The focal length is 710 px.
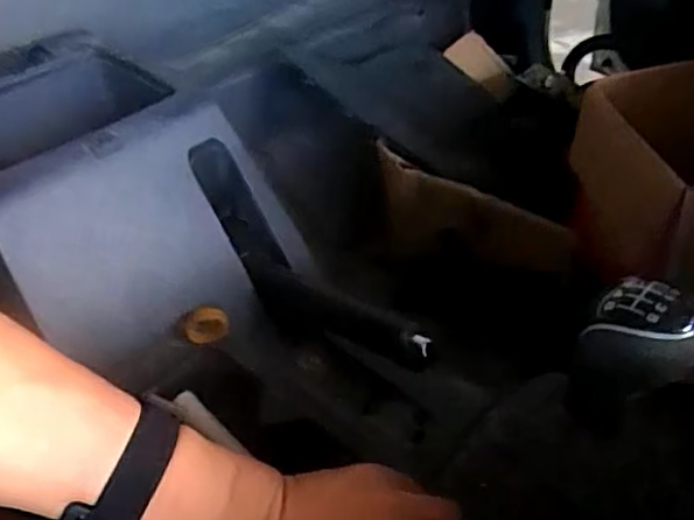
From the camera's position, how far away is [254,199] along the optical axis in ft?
2.045

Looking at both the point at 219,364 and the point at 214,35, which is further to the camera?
the point at 214,35

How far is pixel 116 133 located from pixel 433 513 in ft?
1.231

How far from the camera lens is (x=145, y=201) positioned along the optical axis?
569 mm

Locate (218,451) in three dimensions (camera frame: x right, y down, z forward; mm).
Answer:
(-64, 96, 356)

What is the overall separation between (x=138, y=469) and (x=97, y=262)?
0.260 meters

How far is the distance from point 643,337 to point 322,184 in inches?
27.00

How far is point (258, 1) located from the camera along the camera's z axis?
3.074 feet

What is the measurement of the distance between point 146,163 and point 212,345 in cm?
15.2

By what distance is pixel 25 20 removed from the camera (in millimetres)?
763

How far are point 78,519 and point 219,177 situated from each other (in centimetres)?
35.3

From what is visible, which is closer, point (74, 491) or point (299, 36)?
point (74, 491)

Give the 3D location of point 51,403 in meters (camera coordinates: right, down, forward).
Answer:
(-0.127, 0.062, 0.313)

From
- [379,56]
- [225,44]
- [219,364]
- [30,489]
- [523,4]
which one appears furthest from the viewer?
[523,4]

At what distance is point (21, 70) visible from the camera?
0.653m

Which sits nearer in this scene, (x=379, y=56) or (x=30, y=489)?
(x=30, y=489)

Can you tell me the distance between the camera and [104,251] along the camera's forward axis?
0.553 meters

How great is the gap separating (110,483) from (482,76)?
0.866 m

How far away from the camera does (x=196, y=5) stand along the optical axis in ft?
2.947

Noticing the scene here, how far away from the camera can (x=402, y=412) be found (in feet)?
1.981

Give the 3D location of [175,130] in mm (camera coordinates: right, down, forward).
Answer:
(-137, -104, 583)

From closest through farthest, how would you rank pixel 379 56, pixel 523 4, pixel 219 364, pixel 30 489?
pixel 30 489 → pixel 219 364 → pixel 379 56 → pixel 523 4

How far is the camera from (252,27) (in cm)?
92.8
